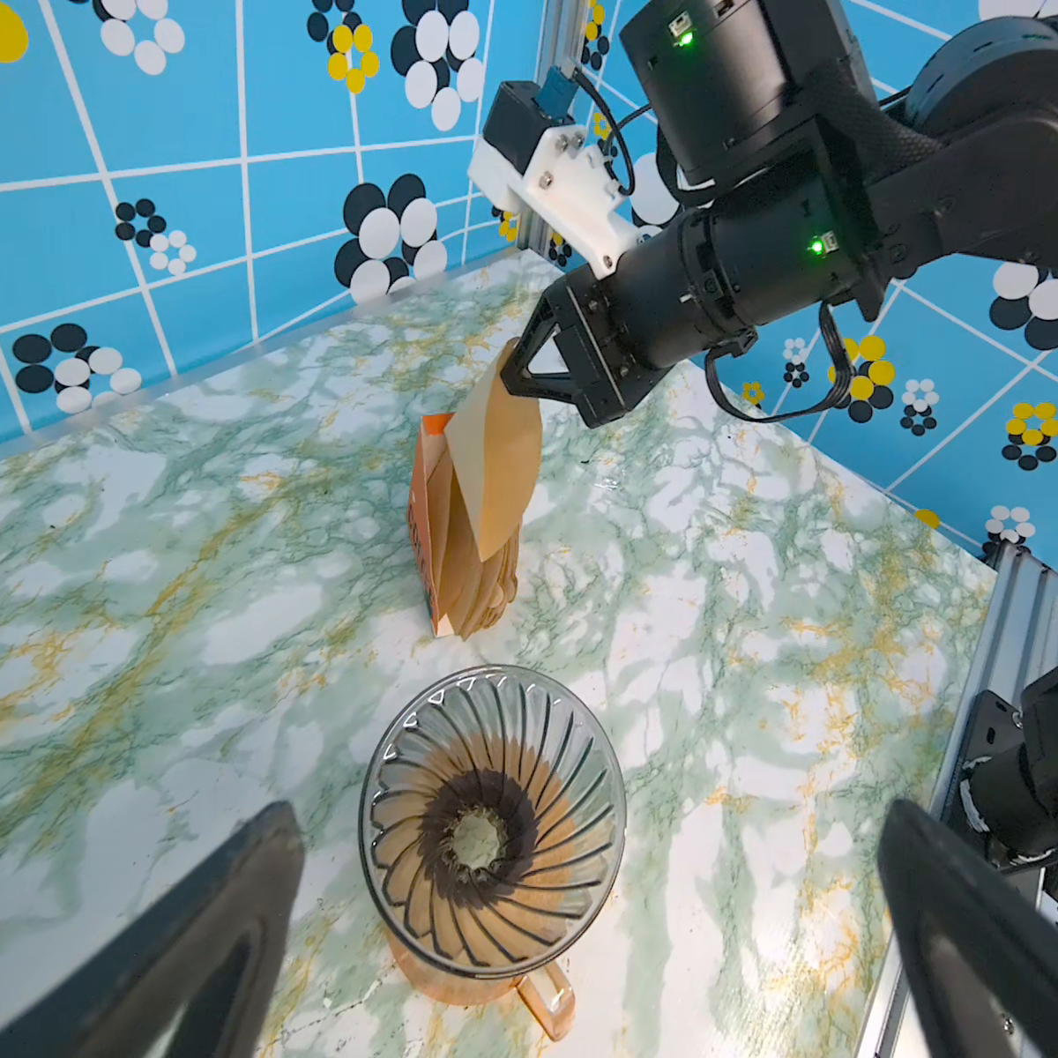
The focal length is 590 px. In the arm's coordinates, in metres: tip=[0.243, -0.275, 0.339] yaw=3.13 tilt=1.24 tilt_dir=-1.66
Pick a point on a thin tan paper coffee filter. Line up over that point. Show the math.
Thin tan paper coffee filter: pixel (495, 459)
Where the gripper would land: (483, 979)
Gap right in the image ~ -0.018 m, after correcting for the viewing angle (in raw pixels, the point is right of the landing spot)
Gap up in the image ~ 0.240 m
Image right, in the arm's axes = (cos(yaw), sin(yaw)) = (cos(3.13), sin(3.13)) = (-1.000, 0.012)
Image up, in the arm's axes = (-sin(yaw), cos(yaw)) = (-0.012, -1.000)
Move = gap right * image right + gap up * image up = -0.018 * (-1.000, 0.012) + 0.240 * (-0.012, -1.000) = (0.015, -0.240) m
New position = tip + move = (0.243, -0.275) + (0.015, -0.240) = (0.258, -0.515) m
Length of the move = sqrt(0.015**2 + (-0.240)**2) = 0.240 m
Lined up before the move (within 0.02 m)? 0.240 >= 0.02, so no
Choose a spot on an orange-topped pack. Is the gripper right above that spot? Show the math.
Orange-topped pack: pixel (450, 567)
Where the gripper would land: (483, 979)
Gap right in the image ~ -0.040 m
Gap up in the image ~ 0.246 m
Image right, in the arm's axes = (cos(yaw), sin(yaw)) = (cos(3.13), sin(3.13)) = (-1.000, 0.012)
Image up, in the arm's axes = (-sin(yaw), cos(yaw)) = (-0.012, -1.000)
Move = gap right * image right + gap up * image up = -0.040 * (-1.000, 0.012) + 0.246 * (-0.012, -1.000) = (0.037, -0.246) m
New position = tip + move = (0.243, -0.275) + (0.037, -0.246) = (0.280, -0.521) m
Length of the move = sqrt(0.037**2 + (-0.246)**2) = 0.249 m
Lined up (within 0.02 m)? 0.249 >= 0.02, so no
